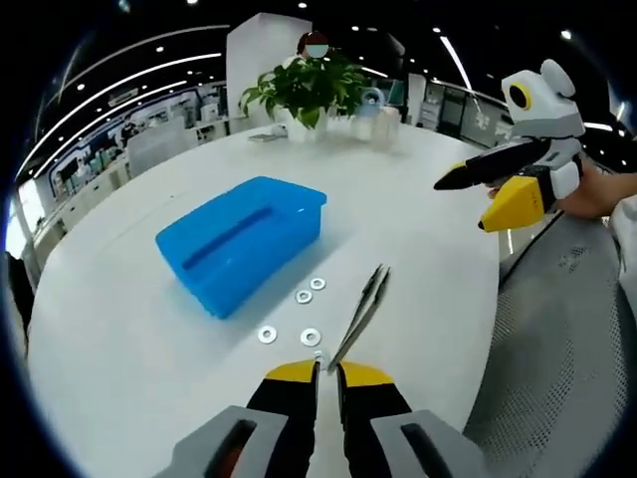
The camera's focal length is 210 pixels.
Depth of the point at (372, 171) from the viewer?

About 42.9 centimetres.

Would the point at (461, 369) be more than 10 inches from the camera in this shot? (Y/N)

N

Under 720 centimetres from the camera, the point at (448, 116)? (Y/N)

Y

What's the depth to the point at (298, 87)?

That's 44.3 centimetres.

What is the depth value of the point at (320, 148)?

55.7 centimetres or so.

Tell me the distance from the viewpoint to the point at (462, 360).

Depth: 14.2 centimetres.

